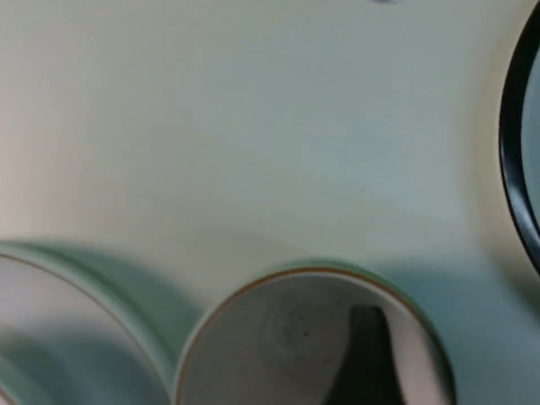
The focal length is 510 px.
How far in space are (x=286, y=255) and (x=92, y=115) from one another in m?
0.102

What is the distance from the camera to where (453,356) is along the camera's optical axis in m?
0.202

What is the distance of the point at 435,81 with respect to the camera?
0.208 meters

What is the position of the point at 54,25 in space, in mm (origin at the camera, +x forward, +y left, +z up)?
(231, 92, 76)

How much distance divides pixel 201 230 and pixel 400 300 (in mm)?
88

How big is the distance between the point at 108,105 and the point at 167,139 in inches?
1.17

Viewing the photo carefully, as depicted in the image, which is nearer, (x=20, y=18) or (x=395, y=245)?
(x=395, y=245)

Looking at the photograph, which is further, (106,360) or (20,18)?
(20,18)

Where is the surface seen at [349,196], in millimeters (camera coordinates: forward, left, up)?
(210, -33, 2)

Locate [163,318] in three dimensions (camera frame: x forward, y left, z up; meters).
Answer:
(0.215, 0.044, -0.048)

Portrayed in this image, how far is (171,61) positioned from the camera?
0.223 m

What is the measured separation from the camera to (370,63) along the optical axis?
21.2 centimetres

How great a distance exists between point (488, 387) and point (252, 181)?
0.128 m

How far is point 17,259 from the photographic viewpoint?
0.213 m

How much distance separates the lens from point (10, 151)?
0.230m

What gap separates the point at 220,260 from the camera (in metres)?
0.216

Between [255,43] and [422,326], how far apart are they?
0.137 meters

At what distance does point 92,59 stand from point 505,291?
198 millimetres

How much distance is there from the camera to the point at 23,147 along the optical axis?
0.229 m

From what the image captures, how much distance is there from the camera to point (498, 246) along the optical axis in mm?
201
